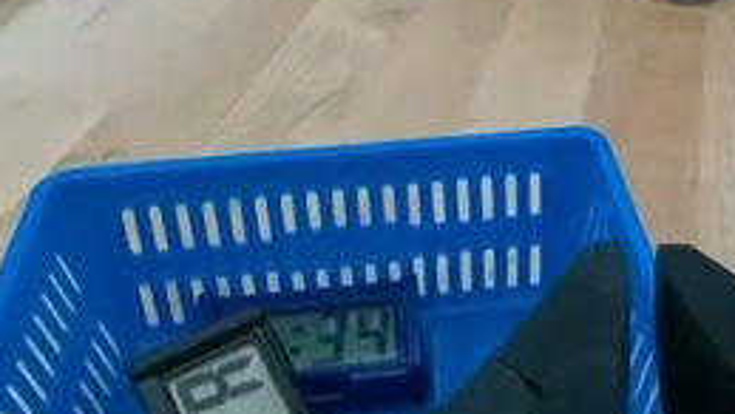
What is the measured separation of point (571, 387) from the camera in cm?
7.0

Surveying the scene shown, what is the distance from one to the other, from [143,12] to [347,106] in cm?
13.7

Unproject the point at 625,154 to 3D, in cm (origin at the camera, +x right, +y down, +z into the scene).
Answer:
(10.1, -2.0, 35.0)

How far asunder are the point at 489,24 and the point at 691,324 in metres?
0.369

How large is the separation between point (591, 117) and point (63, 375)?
8.61 inches

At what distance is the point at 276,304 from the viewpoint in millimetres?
281

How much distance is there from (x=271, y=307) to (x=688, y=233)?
0.143m

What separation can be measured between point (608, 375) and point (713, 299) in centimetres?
2.0

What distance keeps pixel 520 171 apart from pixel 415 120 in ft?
0.387

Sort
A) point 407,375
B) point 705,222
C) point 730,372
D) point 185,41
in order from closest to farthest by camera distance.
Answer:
point 730,372, point 407,375, point 705,222, point 185,41

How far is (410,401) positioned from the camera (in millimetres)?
263

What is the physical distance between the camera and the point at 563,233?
10.71 inches

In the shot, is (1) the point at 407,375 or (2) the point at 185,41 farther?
(2) the point at 185,41

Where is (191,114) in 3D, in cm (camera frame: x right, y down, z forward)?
(-7.0, -3.8, 39.5)

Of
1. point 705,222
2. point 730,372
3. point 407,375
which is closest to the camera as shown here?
point 730,372

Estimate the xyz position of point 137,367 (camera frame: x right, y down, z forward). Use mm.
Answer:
(-55, 39, 247)

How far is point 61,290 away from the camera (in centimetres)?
25.8

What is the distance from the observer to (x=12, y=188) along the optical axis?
36.4 centimetres

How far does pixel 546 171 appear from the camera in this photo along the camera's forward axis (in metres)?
0.266

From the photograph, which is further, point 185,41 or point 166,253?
point 185,41

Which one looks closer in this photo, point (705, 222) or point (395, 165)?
point (395, 165)

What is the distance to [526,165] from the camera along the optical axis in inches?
10.44

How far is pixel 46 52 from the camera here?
44.2 centimetres
